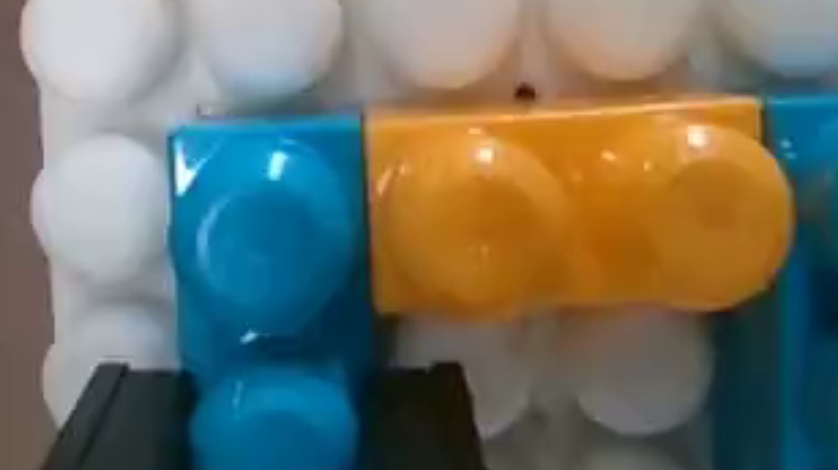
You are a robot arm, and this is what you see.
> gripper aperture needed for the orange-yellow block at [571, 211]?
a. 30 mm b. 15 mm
a. 30 mm
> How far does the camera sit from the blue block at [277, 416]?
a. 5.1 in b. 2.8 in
a. 5.1 in
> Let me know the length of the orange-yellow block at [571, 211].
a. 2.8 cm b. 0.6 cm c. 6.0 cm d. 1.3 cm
c. 6.0 cm
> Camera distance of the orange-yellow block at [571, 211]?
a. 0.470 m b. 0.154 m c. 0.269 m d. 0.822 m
b. 0.154 m
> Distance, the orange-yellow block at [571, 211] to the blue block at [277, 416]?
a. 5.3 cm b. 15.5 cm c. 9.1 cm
a. 5.3 cm
